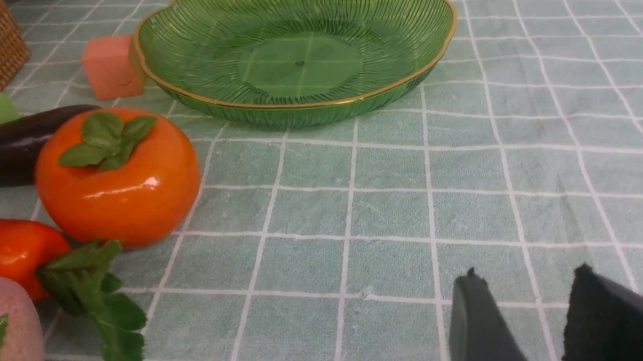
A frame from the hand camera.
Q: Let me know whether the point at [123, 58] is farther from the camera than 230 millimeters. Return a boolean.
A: True
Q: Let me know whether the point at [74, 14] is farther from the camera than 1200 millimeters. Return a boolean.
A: False
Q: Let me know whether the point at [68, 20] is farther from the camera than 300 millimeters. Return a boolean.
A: True
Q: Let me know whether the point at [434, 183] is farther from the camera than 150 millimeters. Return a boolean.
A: True
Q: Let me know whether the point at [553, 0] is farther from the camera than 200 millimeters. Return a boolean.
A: True
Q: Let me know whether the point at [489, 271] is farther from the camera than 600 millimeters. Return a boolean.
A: False
